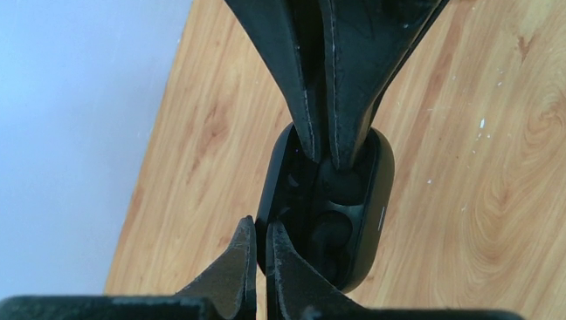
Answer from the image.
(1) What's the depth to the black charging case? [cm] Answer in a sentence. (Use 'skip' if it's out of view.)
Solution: The black charging case appears at a camera distance of 12.9 centimeters.
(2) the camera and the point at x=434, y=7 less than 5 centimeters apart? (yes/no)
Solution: No
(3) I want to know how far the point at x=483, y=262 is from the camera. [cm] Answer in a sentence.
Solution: The z-distance from the camera to the point at x=483, y=262 is 33.8 centimeters.
